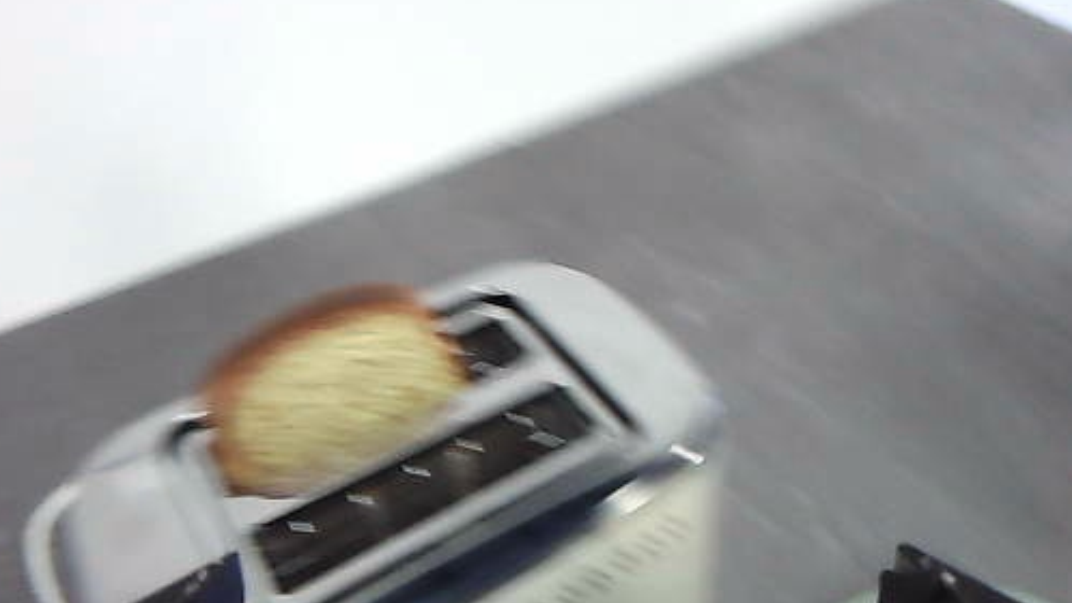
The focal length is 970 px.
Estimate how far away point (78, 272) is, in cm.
74.2
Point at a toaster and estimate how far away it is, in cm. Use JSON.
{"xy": [481, 599], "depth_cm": 35.2}
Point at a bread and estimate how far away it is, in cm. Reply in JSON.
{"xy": [332, 384], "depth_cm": 39.2}
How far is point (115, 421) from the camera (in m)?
0.665
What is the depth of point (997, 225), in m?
0.767
